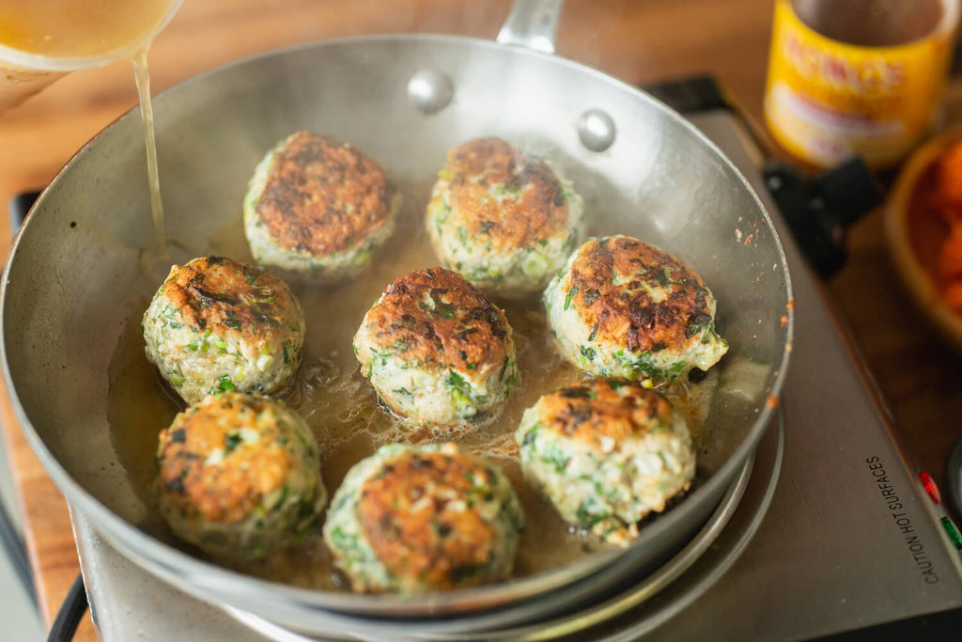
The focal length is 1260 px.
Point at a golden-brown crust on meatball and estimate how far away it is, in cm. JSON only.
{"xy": [637, 294], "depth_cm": 43.1}
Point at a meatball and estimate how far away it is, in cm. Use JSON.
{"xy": [423, 522], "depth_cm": 36.8}
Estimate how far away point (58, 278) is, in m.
0.442
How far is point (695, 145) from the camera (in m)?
0.469
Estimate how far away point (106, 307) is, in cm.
46.2
